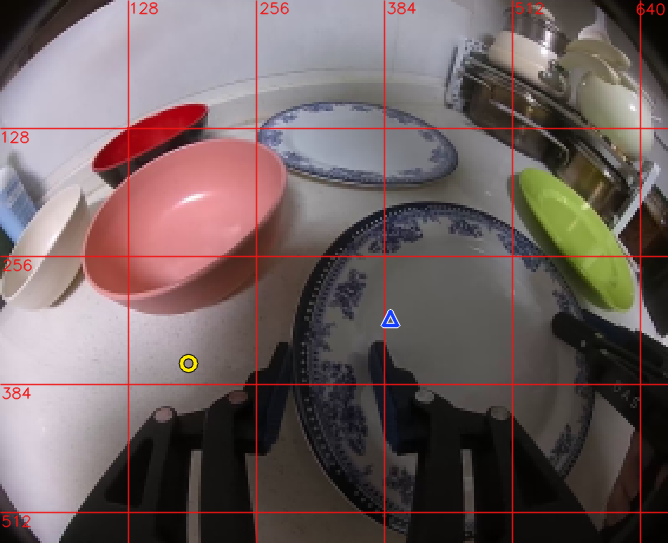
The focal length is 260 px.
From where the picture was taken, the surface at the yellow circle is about 11.7 centimeters away.
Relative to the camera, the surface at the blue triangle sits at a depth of 13.6 centimeters.
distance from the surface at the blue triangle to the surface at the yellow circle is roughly 11.3 centimeters
